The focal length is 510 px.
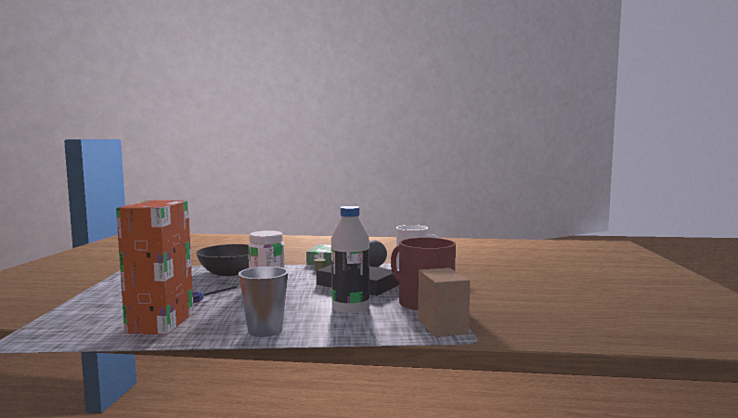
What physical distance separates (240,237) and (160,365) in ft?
3.742

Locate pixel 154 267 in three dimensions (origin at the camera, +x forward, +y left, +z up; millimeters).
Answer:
(689, 289, -79)

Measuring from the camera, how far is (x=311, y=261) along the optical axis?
109.6 cm

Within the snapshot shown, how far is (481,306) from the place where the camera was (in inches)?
32.52

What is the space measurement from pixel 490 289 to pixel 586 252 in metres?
0.426

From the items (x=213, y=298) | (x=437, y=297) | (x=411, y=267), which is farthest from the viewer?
(x=213, y=298)

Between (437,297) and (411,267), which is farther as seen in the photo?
(411,267)

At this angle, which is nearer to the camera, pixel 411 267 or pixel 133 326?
pixel 133 326

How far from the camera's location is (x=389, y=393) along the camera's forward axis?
197.3 cm

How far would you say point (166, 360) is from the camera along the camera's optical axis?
7.418ft

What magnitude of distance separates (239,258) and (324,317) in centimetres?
28.0

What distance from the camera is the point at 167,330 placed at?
0.700 meters

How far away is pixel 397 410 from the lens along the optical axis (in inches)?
72.89

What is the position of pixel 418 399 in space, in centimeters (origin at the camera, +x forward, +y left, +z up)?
(192.5, -18.4, -71.5)

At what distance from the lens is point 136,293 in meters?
0.696

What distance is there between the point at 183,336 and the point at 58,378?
1.807 meters

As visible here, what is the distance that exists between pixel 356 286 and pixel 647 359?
0.397 m

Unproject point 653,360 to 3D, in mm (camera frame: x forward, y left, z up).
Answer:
(634, -349, -186)

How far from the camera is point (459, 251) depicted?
1.233 m

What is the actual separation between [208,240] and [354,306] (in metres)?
0.718

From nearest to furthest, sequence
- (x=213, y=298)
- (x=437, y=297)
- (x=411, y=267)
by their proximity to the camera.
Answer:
(x=437, y=297) < (x=411, y=267) < (x=213, y=298)

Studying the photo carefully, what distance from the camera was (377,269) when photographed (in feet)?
3.094
